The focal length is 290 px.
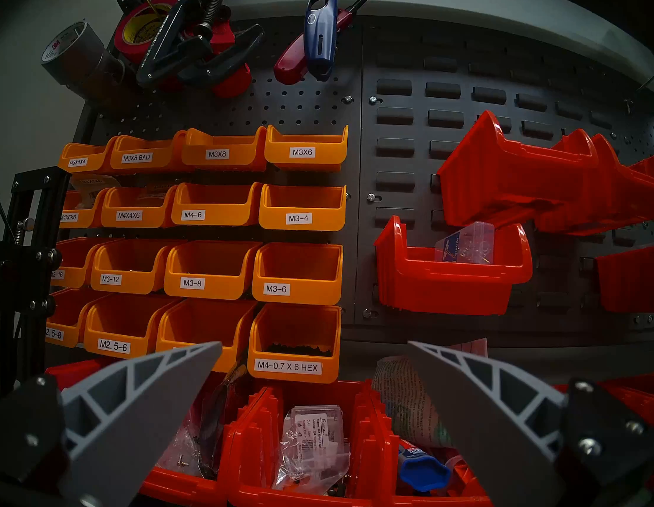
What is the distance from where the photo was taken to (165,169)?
1.112ft

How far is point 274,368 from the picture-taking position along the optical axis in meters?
0.273

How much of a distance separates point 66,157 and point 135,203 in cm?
13.9

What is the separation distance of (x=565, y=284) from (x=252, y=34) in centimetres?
48.7

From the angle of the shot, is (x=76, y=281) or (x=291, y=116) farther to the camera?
(x=291, y=116)

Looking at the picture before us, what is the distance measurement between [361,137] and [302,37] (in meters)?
0.148

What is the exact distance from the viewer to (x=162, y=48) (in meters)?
0.289

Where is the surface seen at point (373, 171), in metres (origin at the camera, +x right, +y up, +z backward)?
(0.065, 0.112, -0.392)

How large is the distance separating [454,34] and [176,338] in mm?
611

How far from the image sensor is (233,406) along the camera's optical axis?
224mm

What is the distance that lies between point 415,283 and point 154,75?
0.327 m

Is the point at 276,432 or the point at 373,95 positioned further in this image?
the point at 373,95

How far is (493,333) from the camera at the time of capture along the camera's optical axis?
0.349m

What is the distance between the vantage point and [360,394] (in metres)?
0.278

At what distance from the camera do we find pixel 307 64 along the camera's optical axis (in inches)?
12.17

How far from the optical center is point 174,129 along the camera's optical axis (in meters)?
0.421

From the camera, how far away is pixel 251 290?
319mm

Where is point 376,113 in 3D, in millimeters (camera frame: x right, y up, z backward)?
(72, 201, -407)

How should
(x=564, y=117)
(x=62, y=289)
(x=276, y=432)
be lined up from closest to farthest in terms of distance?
(x=276, y=432) → (x=62, y=289) → (x=564, y=117)

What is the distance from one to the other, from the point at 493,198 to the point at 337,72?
311 millimetres

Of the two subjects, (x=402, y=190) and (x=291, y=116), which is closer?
(x=402, y=190)

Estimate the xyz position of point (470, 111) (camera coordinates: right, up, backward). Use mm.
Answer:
(210, 208, -402)

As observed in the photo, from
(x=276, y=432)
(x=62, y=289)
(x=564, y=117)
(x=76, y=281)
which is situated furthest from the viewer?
(x=564, y=117)
